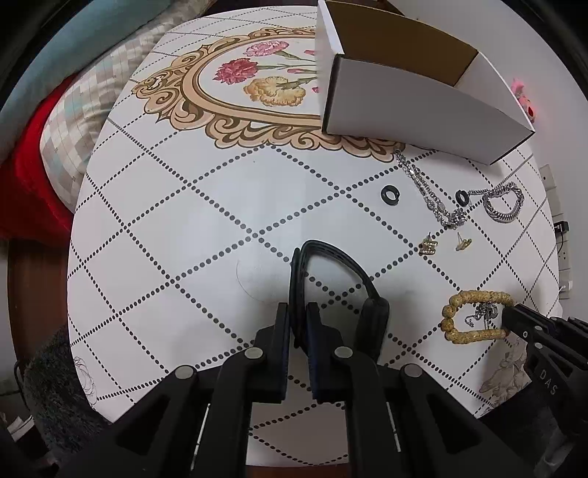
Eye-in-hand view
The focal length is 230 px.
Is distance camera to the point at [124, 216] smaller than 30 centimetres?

yes

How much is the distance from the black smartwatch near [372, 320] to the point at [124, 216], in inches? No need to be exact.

7 inches

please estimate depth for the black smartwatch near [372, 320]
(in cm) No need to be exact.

11 centimetres

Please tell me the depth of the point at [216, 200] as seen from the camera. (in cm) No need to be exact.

14 centimetres

